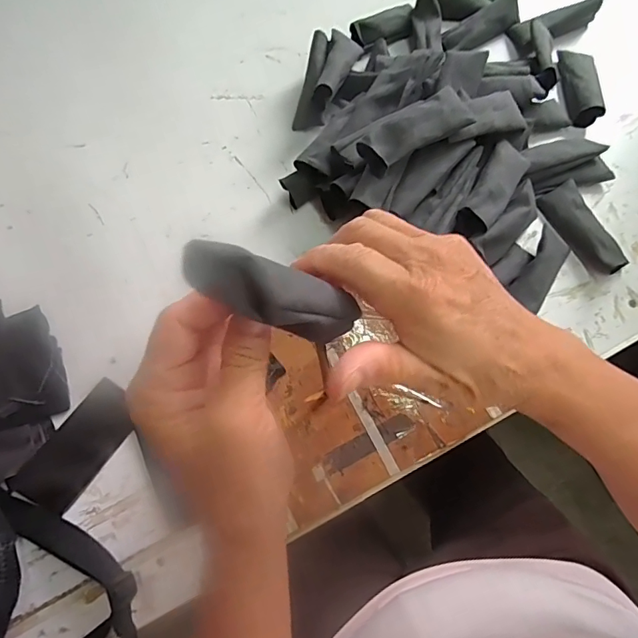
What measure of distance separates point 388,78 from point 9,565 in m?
0.54

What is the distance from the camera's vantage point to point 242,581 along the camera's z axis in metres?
0.20

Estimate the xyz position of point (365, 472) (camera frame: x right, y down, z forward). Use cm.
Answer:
(4.0, 13.2, 39.4)

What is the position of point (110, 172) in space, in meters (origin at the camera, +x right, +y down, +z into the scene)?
(-0.237, -0.166, 0.521)

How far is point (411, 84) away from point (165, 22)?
37.1cm

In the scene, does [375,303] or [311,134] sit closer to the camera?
[375,303]

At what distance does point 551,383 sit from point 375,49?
1.557ft

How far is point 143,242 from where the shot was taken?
49.0 centimetres

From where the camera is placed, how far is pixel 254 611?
0.21m

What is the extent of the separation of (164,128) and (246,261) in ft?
1.50

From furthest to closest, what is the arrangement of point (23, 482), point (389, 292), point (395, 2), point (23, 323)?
1. point (395, 2)
2. point (23, 323)
3. point (23, 482)
4. point (389, 292)

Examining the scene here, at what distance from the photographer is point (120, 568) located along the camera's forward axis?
0.37 meters

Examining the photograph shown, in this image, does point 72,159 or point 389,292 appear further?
point 72,159

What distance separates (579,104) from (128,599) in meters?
0.66

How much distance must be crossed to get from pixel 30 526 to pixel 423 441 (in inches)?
13.48

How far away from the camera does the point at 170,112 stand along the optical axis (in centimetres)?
54.8

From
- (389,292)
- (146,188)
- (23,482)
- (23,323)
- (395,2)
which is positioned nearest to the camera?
(389,292)

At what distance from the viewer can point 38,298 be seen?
461 mm

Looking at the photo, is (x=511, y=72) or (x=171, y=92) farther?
(x=171, y=92)

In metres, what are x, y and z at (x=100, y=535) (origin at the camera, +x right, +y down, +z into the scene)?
(-0.187, 0.185, 0.393)

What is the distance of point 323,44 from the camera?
516 millimetres

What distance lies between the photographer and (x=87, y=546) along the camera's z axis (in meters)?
0.38

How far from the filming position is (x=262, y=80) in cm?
56.0
